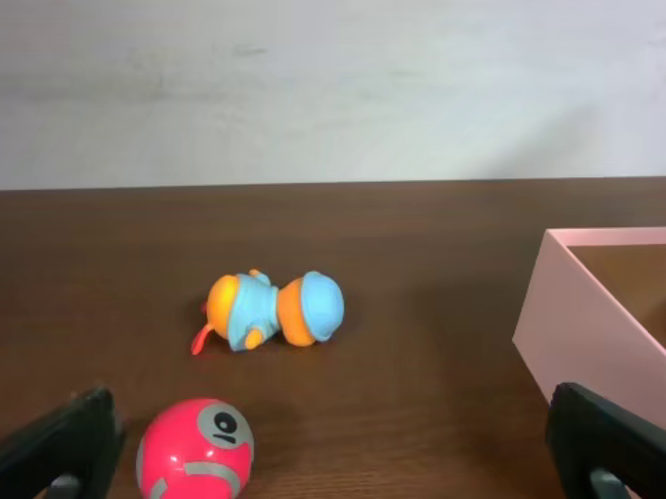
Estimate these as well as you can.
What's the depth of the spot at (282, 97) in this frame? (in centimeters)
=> 57.0 cm
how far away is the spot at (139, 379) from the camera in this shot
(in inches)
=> 12.7 in
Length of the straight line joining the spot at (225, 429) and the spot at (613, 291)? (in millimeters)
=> 301 mm
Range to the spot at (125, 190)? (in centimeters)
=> 59.9 cm
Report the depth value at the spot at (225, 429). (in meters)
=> 0.226 m
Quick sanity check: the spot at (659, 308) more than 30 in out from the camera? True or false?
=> False
